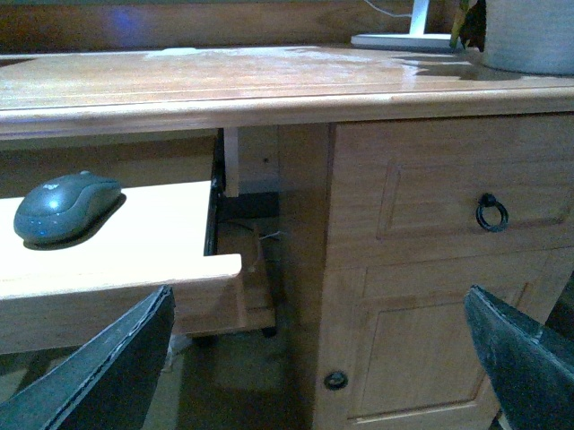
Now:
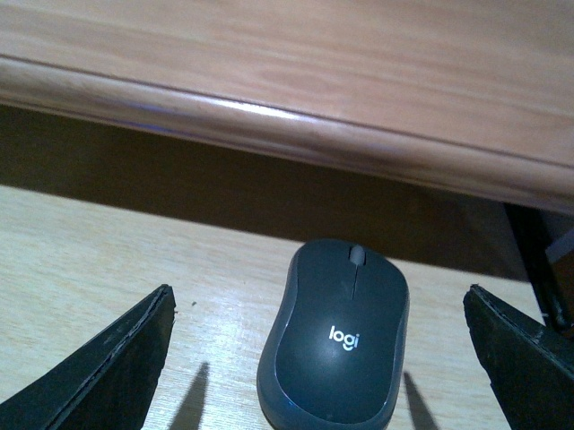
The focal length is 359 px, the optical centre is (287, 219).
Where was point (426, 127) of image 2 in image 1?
[88, 104]
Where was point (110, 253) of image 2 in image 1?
out of view
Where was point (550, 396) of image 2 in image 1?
on the gripper
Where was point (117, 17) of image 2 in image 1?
out of view
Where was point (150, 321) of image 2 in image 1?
on the gripper
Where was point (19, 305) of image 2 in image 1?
out of view
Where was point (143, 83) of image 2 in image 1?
out of view
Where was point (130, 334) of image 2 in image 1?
on the gripper
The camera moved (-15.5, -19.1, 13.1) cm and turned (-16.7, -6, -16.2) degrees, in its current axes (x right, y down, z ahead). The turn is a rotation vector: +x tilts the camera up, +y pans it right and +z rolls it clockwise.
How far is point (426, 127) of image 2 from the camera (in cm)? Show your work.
Same point in image 1: (88, 104)
Lens distortion: small
Corrected for the turn = (88, 104) rotated by (16.7, 6, 16.2) degrees = (165, -72)
Shift in x = 165 - 426 = -261 px
Pixels from centre = 165 - 287 = -122 px
Depth = (focal length * move right - pixels from centre * move ahead) / shift = (359 * (-15.5) - (-122) * 13.1) / (-261) = (-5564.5 - (-1598.2)) / (-261) = -3966.3 / (-261) = 15.2 cm
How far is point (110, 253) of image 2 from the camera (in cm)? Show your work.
Same point in image 1: out of view, so can't triangulate
Depth: about 17.5 cm
